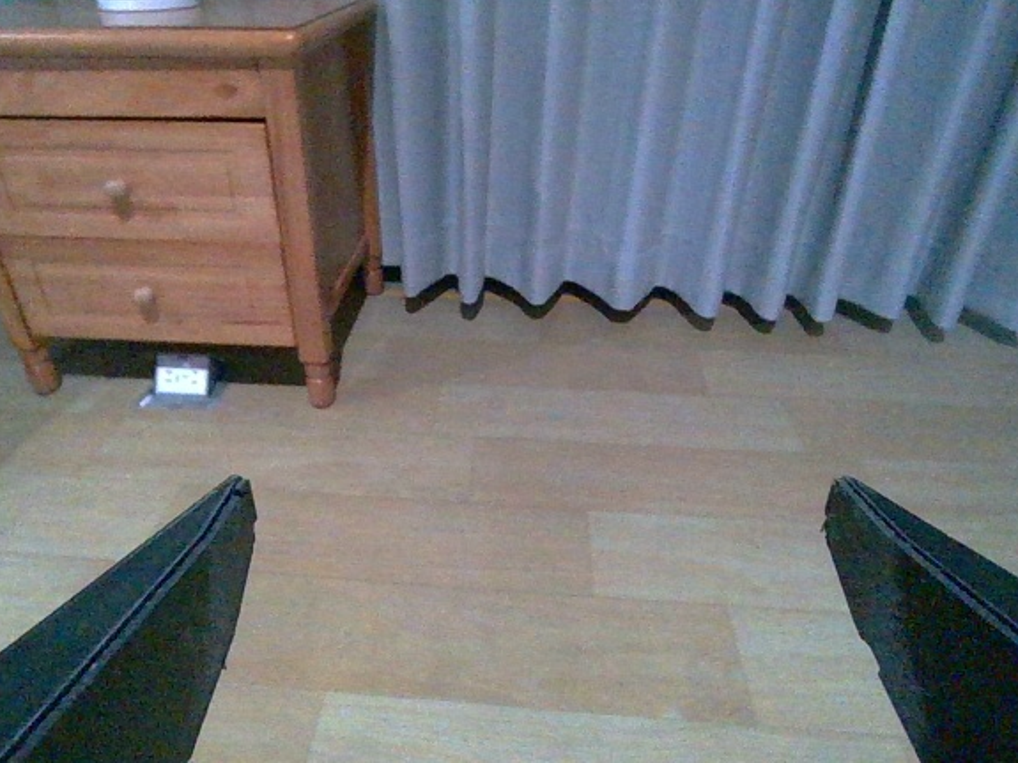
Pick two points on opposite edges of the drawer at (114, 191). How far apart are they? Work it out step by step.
Actual size ≈ 13.8 cm
Opposite edges: (113, 236), (116, 122)
Apparent size = √((116 − 113)² + (236 − 122)²) = 114 px
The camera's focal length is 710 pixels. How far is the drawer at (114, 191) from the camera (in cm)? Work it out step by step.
Depth = focal length × actual size / apparent size = 710 × 13.8 / 114 = 85.9 cm
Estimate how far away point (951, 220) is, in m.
1.105
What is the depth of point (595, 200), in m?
1.143
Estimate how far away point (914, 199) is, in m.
1.075
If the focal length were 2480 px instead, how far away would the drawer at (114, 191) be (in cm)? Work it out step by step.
Depth = focal length × actual size / apparent size = 2480 × 13.8 / 114 = 300.2 cm
